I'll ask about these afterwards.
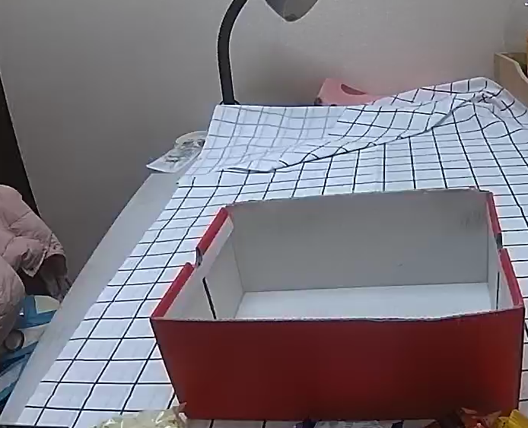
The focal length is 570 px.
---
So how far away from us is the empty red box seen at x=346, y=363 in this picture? ~15.8 inches
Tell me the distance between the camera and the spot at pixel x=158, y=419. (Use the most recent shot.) ~17.0 inches
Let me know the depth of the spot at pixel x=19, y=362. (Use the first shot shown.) ~44.4 inches
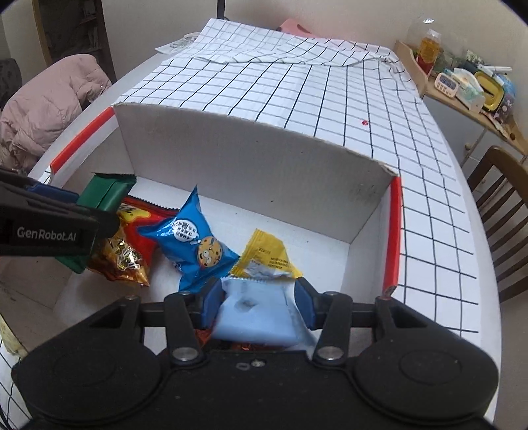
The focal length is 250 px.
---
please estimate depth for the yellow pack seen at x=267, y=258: ~7.9 inches
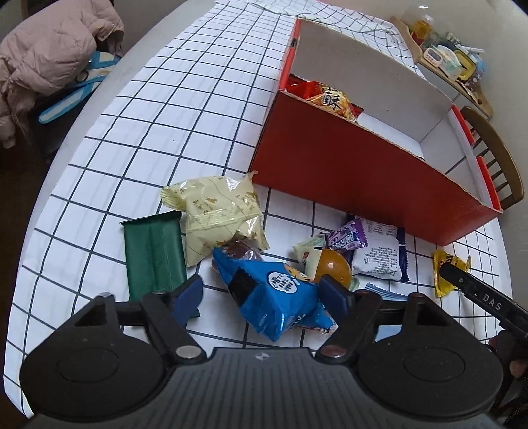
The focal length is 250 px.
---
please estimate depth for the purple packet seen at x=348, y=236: ~8.4 inches
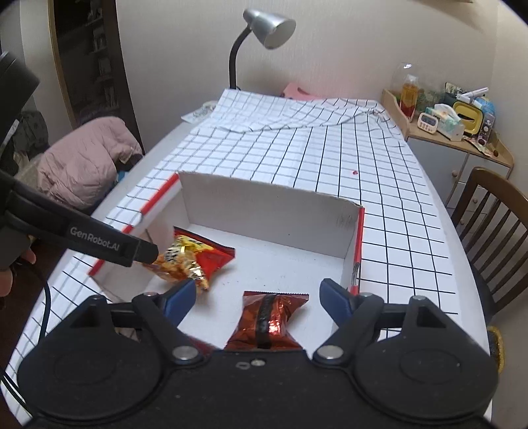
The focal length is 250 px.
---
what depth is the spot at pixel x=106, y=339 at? ~2.2 inches
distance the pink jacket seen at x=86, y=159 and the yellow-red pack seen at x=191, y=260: ~35.3 inches
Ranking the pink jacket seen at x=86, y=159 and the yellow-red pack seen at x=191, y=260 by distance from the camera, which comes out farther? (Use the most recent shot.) the pink jacket
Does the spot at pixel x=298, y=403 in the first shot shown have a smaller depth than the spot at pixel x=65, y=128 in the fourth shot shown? yes
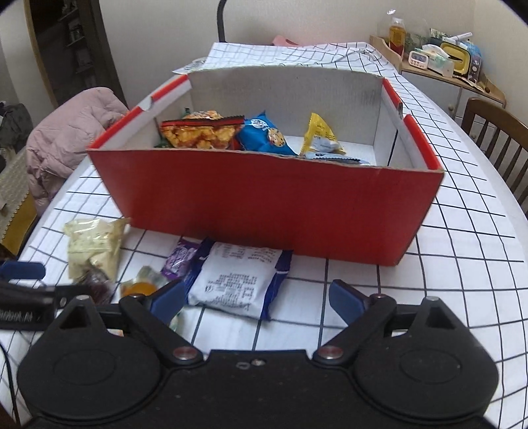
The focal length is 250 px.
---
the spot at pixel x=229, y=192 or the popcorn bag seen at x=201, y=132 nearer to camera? the spot at pixel x=229, y=192
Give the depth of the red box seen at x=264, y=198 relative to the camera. ~6.5 inches
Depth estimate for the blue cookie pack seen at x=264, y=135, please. ~10.8 inches
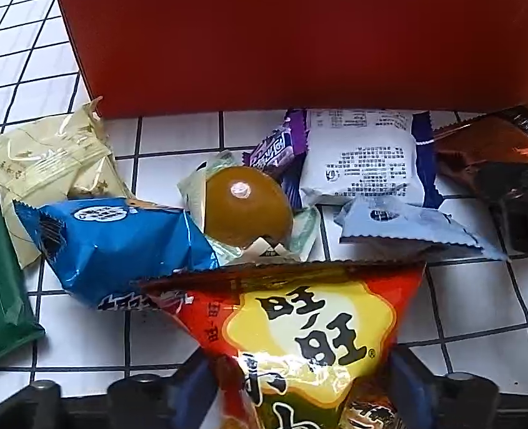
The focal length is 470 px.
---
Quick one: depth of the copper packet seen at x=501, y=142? ~8.0 inches
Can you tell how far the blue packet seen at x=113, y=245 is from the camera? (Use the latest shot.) ~5.9 inches
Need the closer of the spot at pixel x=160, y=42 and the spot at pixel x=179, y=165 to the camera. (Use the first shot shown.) the spot at pixel x=179, y=165
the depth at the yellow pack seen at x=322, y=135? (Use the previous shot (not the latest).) ~11.2 inches
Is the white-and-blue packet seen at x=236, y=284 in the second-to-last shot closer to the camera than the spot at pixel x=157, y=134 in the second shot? yes
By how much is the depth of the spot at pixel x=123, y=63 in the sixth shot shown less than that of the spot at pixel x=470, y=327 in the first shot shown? 5.3 inches
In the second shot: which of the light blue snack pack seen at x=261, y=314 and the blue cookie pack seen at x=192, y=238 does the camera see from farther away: the blue cookie pack
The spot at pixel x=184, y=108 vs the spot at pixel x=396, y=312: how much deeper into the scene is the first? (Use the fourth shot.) ~40.1 inches
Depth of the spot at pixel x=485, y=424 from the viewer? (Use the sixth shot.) ~2.9 inches
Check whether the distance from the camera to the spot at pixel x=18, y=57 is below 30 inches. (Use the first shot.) no
